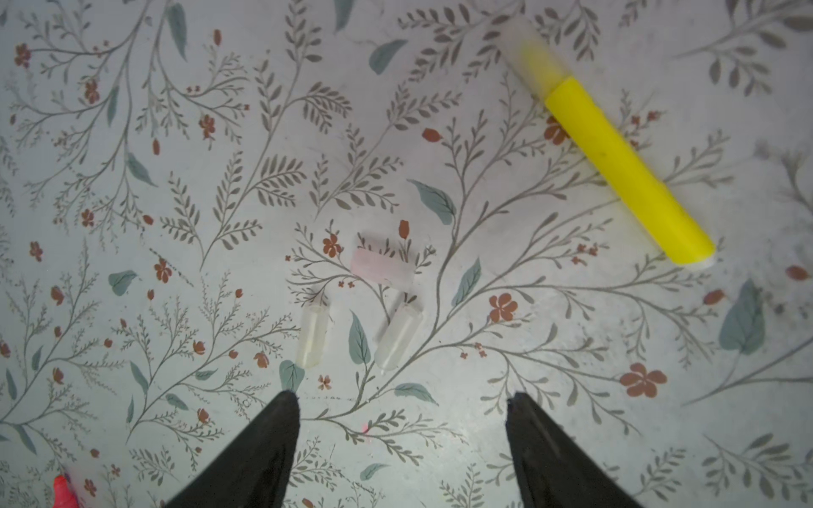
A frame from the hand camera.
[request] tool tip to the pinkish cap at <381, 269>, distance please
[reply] 3 inches
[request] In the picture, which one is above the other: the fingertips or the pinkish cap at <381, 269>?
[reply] the pinkish cap at <381, 269>
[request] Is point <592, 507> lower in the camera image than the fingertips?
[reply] yes
